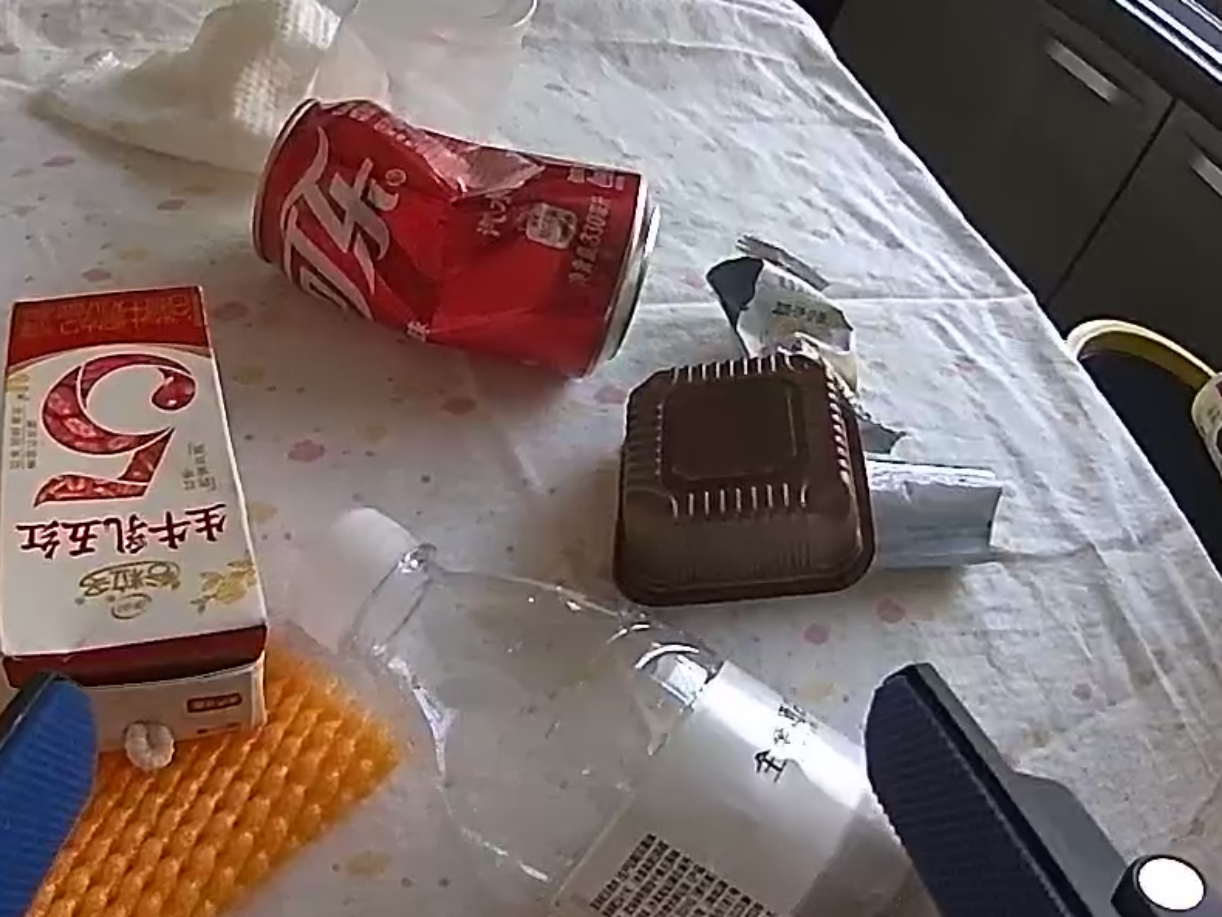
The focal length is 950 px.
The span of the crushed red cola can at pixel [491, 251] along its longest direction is 0.112 m.
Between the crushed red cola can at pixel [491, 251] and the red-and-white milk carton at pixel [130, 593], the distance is 0.138 m.
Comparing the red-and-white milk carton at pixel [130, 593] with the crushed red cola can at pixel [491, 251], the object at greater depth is the crushed red cola can.
